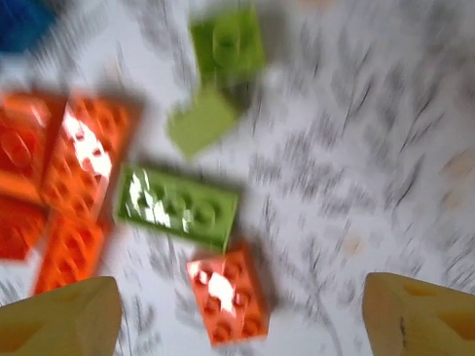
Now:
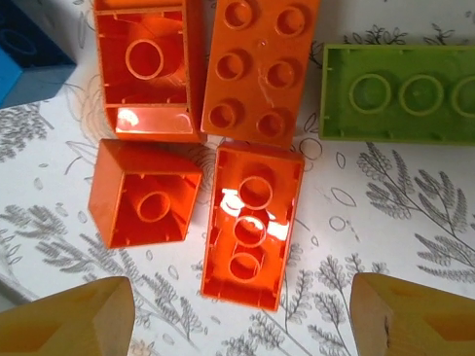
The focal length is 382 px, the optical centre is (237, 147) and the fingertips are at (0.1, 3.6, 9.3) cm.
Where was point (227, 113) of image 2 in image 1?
[59, 192]
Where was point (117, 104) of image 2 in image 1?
out of view
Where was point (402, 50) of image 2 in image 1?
[164, 176]
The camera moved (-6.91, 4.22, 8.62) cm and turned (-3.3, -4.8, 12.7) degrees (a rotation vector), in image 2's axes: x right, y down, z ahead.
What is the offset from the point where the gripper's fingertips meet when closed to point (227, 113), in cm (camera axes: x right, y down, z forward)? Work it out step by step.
Same point in image 1: (59, 192)
Lens distortion: small
With the camera's turn undone = (59, 192) rotated by (3.3, 4.8, -12.7) degrees = (109, 202)
Disparity in x = 109 − 227 = -118 px
Pixels from centre = 109 − 237 = -128 px
Depth = (focal length × move right − pixels from centre × move ahead) ÷ disparity = (382 × (-6.91) − (-128) × 8.62) ÷ (-118) = (-2639.62 − (-1103.36)) ÷ (-118) = -1536.26 ÷ (-118) = 13.0 cm
Right of the camera = (x − centre x) × depth ÷ focal length = (227 − 237) × 13.0 ÷ 382 = -0.3 cm
Down from the camera = (y − centre y) × depth ÷ focal length = (113 − 147) × 13.0 ÷ 382 = -1.2 cm
Offset = (right, down, depth) − fingertips = (-0.3, -1.2, 13.0) − (0.1, 3.6, 9.3) = (-0.4, -4.8, 3.7) cm
Between the fingers? no
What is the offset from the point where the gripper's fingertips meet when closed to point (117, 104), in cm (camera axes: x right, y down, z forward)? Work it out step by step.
Same point in image 1: out of view, so can't triangulate
Estimated depth ≈ 12.8 cm
Right of the camera = (x − centre x) × depth ÷ focal length = (117 − 237) × 12.8 ÷ 382 = -4.0 cm
Down from the camera = (y − centre y) × depth ÷ focal length = (104 − 147) × 12.8 ÷ 382 = -1.4 cm
Offset = (right, down, depth) − fingertips = (-4.0, -1.4, 12.8) − (0.1, 3.6, 9.3) = (-4.1, -5.0, 3.5) cm
Between the fingers? no
